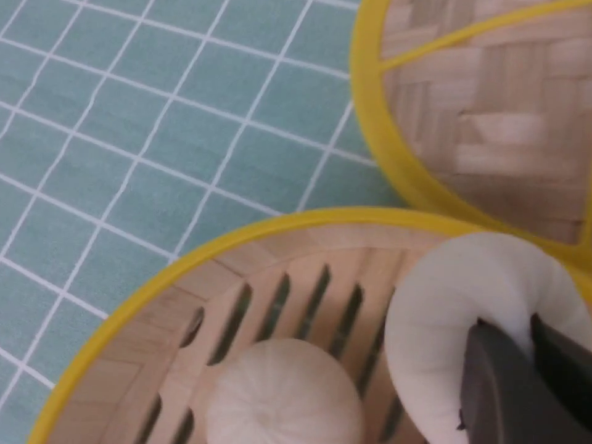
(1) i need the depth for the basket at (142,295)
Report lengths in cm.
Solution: 20.9
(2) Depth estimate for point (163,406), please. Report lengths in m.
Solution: 0.222
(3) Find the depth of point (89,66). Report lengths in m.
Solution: 0.352
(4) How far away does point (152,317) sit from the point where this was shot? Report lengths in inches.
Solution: 8.5
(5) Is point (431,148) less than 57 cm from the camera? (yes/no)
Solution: yes
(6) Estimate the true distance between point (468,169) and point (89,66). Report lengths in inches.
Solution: 9.7
